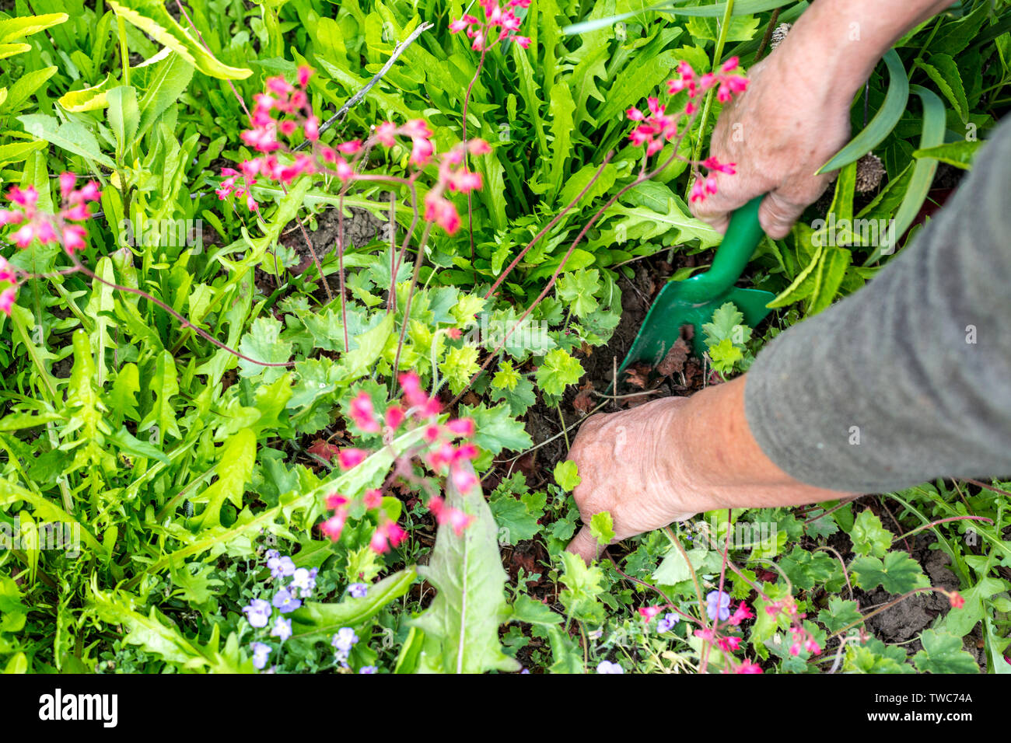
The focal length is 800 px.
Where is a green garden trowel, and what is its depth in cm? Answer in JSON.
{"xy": [704, 293], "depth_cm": 54.2}
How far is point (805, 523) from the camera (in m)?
0.52
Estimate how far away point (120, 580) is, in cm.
45.4
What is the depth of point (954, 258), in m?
0.27
